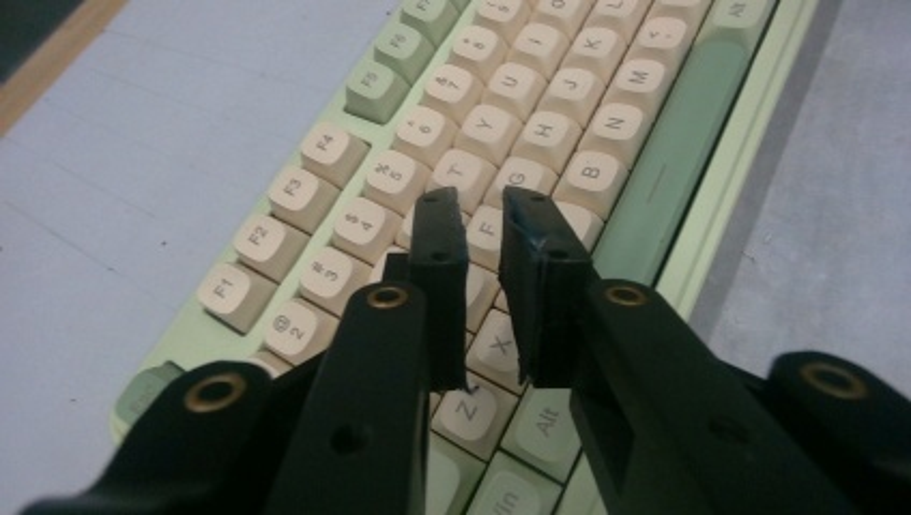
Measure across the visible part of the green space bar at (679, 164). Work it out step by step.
Actual span ≈ 1.7 cm
Opposite edges: (643, 148), (700, 173)
Span in the image = √((700 − 643)² + (173 − 148)²) = 62 px
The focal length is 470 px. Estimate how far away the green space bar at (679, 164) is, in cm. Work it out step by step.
Depth = focal length × actual span ÷ span in the image = 470 × 1.7 ÷ 62 = 12.9 cm
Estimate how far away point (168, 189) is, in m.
0.23
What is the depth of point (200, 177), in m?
0.22
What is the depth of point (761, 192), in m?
0.15
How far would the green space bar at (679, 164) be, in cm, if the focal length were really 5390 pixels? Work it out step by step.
Depth = focal length × actual span ÷ span in the image = 5390 × 1.7 ÷ 62 = 147.8 cm
